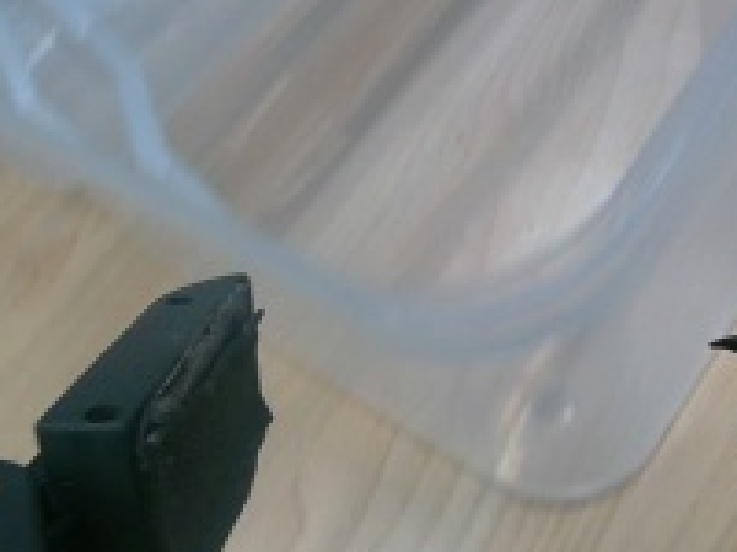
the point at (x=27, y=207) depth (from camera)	359 millimeters
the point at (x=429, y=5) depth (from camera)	334 millimeters
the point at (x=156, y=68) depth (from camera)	378 millimeters
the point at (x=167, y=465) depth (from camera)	78 millimeters
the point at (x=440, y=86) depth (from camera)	304 millimeters
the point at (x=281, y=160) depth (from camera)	313 millimeters
